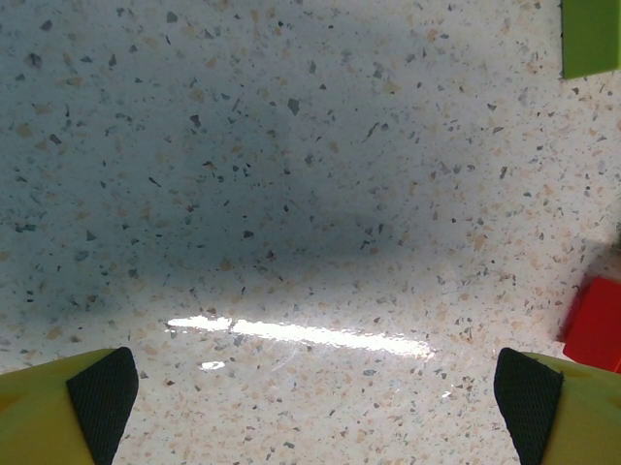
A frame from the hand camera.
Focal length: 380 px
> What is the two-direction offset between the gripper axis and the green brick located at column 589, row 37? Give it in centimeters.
8.0 to the right, 7.4 up
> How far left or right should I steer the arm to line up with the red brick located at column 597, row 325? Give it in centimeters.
10.0 to the right
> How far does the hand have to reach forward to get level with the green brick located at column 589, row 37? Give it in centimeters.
5.8
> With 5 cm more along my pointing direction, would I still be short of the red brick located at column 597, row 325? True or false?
False.
